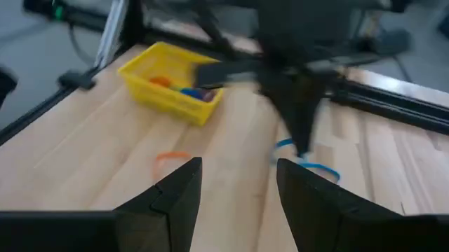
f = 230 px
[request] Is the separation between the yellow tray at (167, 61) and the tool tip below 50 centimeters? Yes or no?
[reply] yes
